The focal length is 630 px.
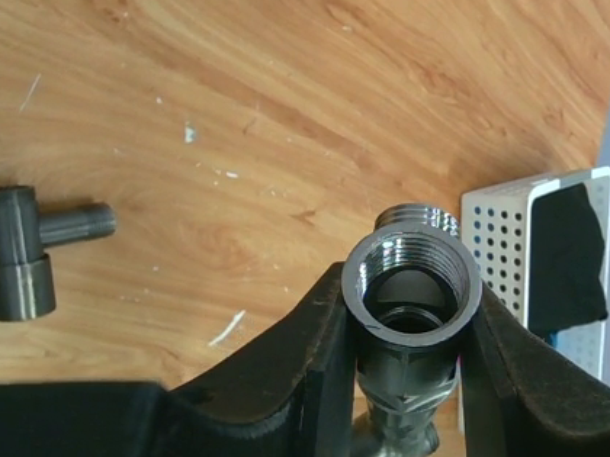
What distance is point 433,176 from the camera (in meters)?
0.584

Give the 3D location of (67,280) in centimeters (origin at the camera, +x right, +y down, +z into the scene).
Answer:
(-12.9, 2.9, 37.5)

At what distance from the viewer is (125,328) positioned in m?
0.402

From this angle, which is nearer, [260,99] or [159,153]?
[159,153]

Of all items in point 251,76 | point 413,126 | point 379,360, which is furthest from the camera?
point 413,126

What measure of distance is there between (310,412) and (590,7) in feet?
2.750

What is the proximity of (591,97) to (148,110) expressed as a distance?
0.639m

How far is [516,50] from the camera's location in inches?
25.72

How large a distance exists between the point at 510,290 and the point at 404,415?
0.482m

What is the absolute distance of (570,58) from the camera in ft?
2.437

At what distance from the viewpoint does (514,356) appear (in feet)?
0.296

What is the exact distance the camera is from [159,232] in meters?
0.407

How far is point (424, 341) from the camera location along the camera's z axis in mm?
115

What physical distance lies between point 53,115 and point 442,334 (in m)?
0.298

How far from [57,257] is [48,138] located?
6.5 cm

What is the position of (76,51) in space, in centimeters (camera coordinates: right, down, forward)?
(-12.0, -9.5, 35.7)

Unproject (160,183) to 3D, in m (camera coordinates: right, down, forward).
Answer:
(-0.085, -0.028, 0.401)

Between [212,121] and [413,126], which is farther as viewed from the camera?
[413,126]

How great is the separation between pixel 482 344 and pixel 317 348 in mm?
26

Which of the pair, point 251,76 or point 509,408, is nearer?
point 509,408

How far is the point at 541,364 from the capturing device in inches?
3.41

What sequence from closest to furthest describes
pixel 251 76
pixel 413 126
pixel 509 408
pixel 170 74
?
pixel 509 408 → pixel 170 74 → pixel 251 76 → pixel 413 126

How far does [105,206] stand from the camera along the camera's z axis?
0.366 m
